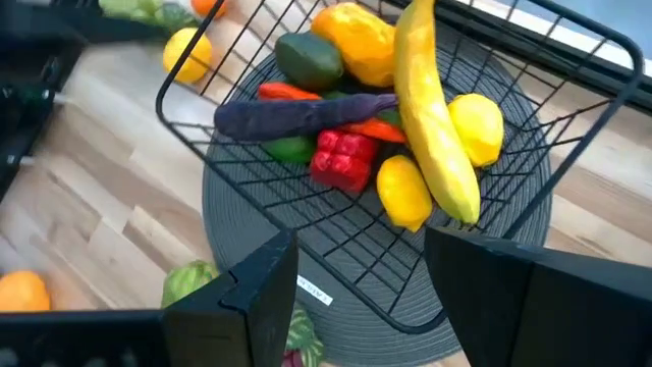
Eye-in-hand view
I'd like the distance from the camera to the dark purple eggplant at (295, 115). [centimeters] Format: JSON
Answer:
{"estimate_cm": 28.4}
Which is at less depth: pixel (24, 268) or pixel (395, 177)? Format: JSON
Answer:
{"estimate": "pixel (395, 177)"}
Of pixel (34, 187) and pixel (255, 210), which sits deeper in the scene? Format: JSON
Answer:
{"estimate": "pixel (34, 187)"}
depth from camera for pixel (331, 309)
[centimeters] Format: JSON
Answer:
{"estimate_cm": 35.0}
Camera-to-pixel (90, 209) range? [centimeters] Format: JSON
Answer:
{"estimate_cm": 45.2}
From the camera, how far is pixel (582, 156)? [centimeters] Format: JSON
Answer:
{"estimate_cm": 30.3}
